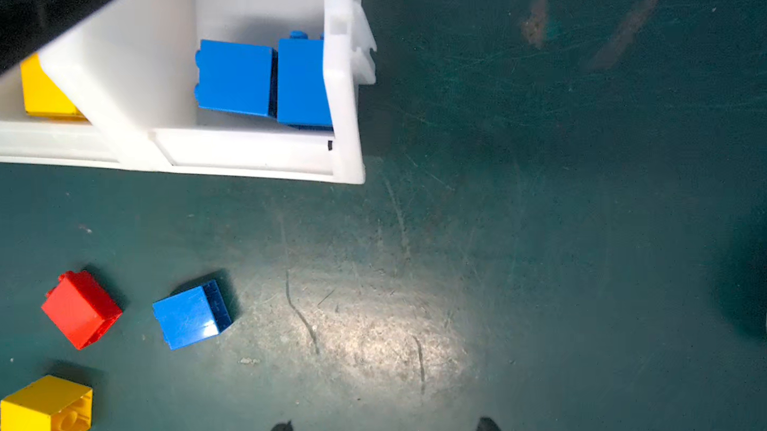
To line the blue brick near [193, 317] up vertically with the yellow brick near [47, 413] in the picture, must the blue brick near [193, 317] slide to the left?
yes
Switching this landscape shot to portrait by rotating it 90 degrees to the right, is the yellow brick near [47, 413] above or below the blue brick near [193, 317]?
above
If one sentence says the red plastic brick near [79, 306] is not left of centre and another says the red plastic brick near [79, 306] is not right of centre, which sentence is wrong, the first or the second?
the first
